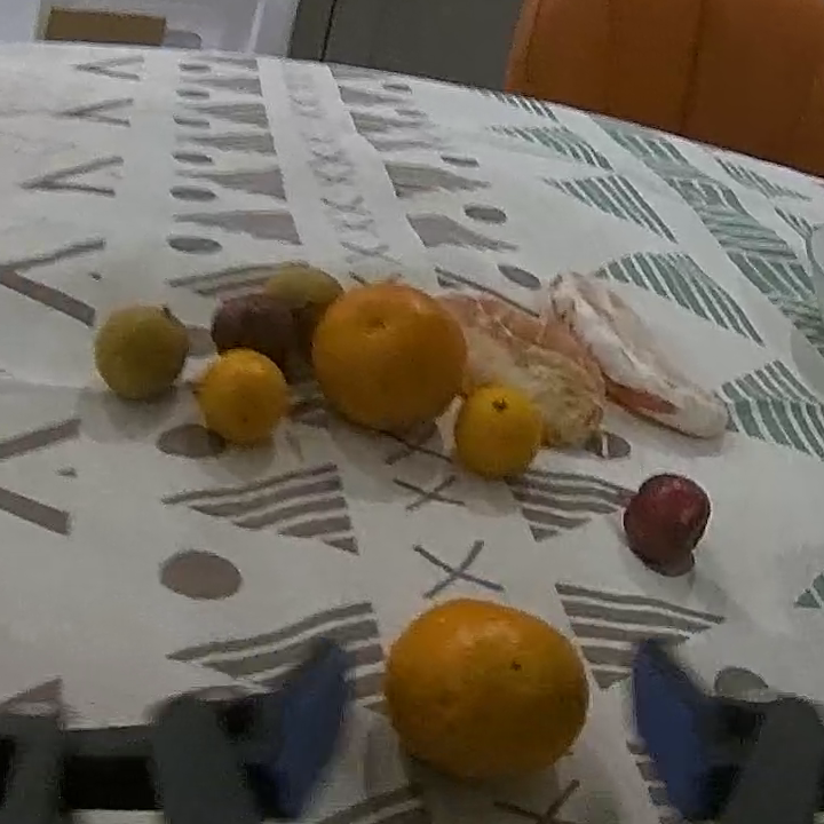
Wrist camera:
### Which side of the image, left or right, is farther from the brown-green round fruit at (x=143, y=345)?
right

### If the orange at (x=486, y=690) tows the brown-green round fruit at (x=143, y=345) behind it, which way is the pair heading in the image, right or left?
right

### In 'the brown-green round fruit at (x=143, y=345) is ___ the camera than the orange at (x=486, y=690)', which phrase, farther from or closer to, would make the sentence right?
farther from

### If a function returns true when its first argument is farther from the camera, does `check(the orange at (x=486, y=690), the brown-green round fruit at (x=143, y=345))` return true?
no

